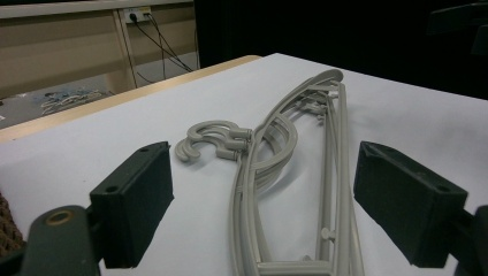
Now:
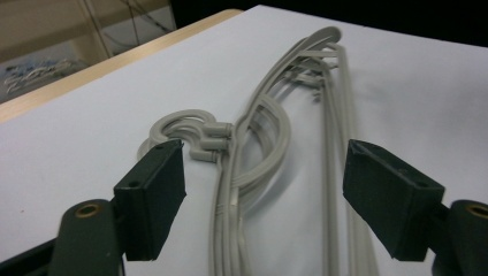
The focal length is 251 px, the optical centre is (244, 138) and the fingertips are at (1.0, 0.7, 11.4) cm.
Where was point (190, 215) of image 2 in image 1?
[214, 194]
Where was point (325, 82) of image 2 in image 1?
[327, 109]
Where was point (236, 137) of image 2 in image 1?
[255, 139]
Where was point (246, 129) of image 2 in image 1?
[262, 139]
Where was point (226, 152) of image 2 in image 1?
[246, 152]
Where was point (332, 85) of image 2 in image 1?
[332, 111]
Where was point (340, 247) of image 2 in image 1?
[332, 225]
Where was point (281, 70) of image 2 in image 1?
[293, 97]
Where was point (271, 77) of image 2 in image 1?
[284, 101]
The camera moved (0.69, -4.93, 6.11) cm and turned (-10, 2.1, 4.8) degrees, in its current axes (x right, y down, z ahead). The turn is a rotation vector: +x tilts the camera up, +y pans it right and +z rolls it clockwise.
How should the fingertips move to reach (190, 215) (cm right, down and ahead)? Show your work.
Match in image 1: (214, 194)
Lens distortion: small
With the camera's turn undone = (214, 194) rotated by (10, -2.1, -4.8) degrees = (208, 152)
Shift in y = 152 - 215 = -63 px
Pixels from centre = 152 - 138 = 14 px
Depth = (focal length × move down - pixels from centre × move ahead) / shift = (251 × (-4.93) - 14 × 6.11) / (-63) = (-1237.43 - 85.54) / (-63) = -1322.97 / (-63) = 21.0 cm
Right of the camera = (x - centre x) × depth / focal length = (190 - 244) × 21.0 / 251 = -4.5 cm
Down from the camera = (y - centre y) × depth / focal length = (215 - 138) × 21.0 / 251 = 6.4 cm
Offset = (right, down, depth) - fingertips = (-4.5, 6.4, 21.0) - (1.0, 0.7, 11.4) = (-5.5, 5.7, 9.6) cm
Between the fingers? no
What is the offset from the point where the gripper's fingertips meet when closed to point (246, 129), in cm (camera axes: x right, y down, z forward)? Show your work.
Match in image 1: (262, 139)
Lens distortion: small
With the camera's turn undone = (262, 139) rotated by (10, -2.1, -4.8) degrees = (251, 94)
Shift in y = 94 - 129 = -35 px
Pixels from centre = 94 - 138 = -44 px
Depth = (focal length × move down - pixels from centre × move ahead) / shift = (251 × (-4.93) - (-44) × 6.11) / (-35) = (-1237.43 - (-268.84)) / (-35) = -968.59 / (-35) = 27.7 cm
Right of the camera = (x - centre x) × depth / focal length = (246 - 244) × 27.7 / 251 = 0.2 cm
Down from the camera = (y - centre y) × depth / focal length = (129 - 138) × 27.7 / 251 = -1.0 cm
Offset = (right, down, depth) - fingertips = (0.2, -1.0, 27.7) - (1.0, 0.7, 11.4) = (-0.8, -1.7, 16.3) cm
Between the fingers? no
